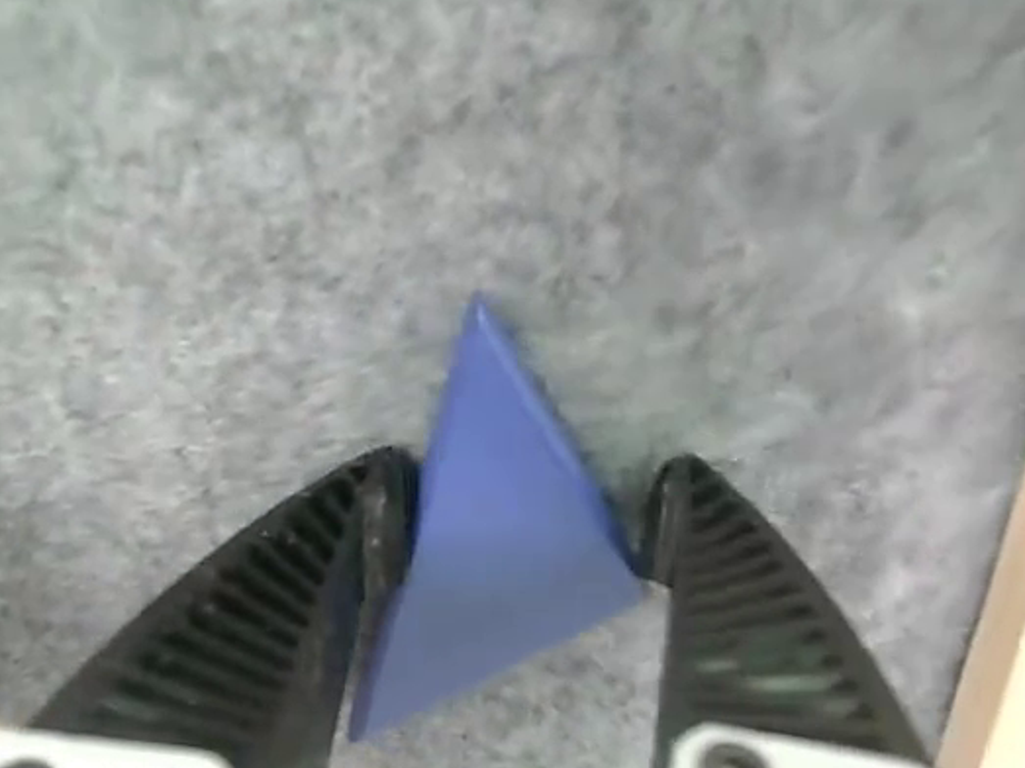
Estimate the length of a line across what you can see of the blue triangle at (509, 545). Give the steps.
Actual size ≈ 3.0 cm
Opposite edges: (417, 519), (640, 583)
Size in the image = √((640 - 417)² + (583 - 519)²) = 232 px
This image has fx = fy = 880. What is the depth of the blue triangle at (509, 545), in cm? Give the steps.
Distance = focal length × actual size / size in the image = 880 × 3.0 / 232 = 11.4 cm
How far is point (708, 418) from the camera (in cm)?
11.6
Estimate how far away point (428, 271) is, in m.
0.107
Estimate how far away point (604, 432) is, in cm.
11.6
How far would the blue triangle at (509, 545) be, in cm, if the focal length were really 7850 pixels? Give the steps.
Distance = focal length × actual size / size in the image = 7850 × 3.0 / 232 = 101.5 cm
